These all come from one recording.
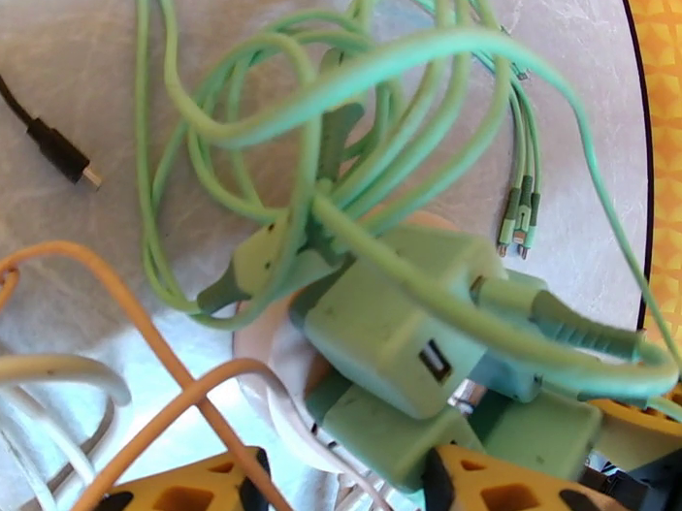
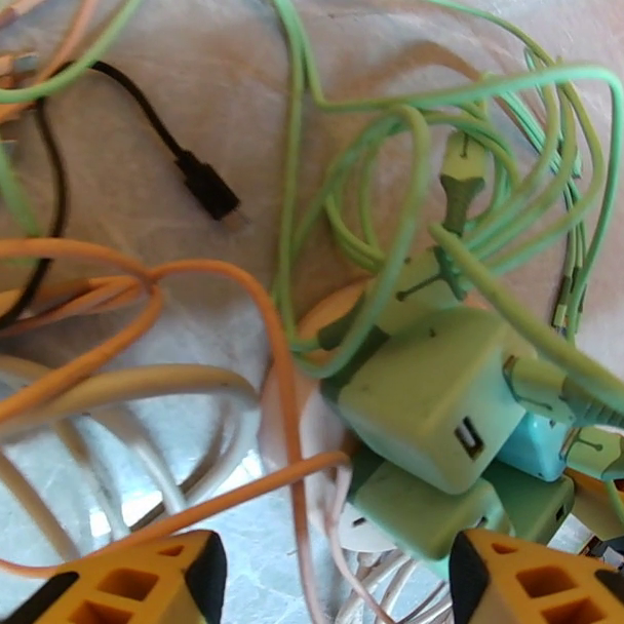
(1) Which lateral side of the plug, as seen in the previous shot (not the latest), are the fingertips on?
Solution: right
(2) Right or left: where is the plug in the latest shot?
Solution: right
